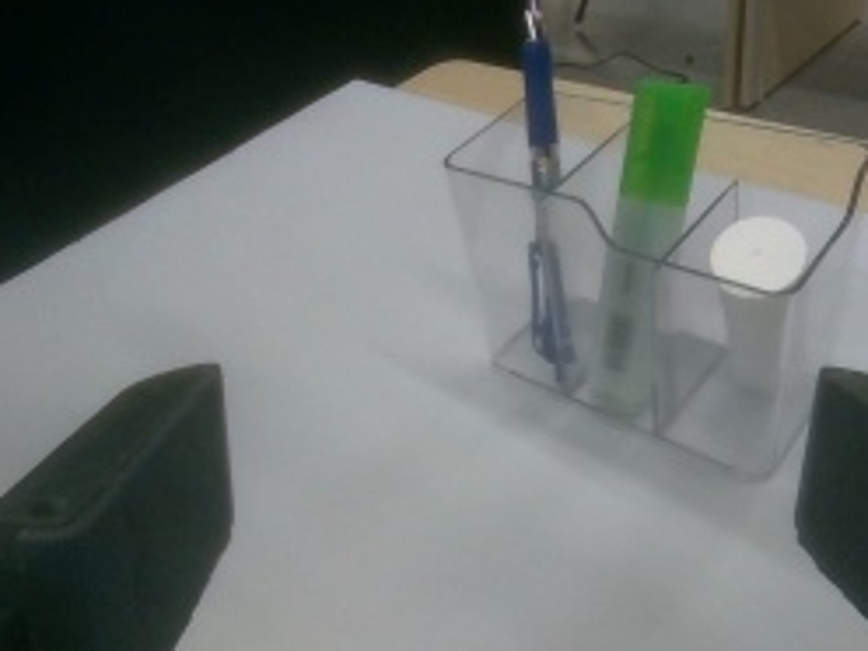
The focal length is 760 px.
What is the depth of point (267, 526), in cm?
29.6
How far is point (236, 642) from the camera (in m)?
0.26
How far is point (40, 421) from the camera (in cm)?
37.1
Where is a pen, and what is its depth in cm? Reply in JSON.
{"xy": [544, 267], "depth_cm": 27.0}
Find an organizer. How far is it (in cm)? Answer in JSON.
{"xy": [698, 323], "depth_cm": 23.6}
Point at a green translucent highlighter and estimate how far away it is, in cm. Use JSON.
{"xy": [670, 113], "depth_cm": 25.0}
